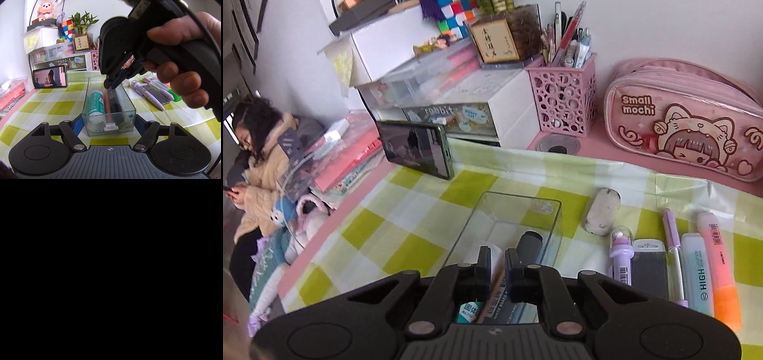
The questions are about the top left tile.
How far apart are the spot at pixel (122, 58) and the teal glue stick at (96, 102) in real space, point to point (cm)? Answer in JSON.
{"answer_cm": 8.8}
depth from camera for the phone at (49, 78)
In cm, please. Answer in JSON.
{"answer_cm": 31.6}
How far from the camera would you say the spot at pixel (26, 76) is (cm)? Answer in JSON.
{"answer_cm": 45.4}
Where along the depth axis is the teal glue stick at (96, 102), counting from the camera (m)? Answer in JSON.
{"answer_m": 0.177}
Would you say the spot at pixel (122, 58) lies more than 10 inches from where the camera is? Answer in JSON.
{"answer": false}
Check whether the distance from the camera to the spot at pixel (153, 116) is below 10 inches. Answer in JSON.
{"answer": true}
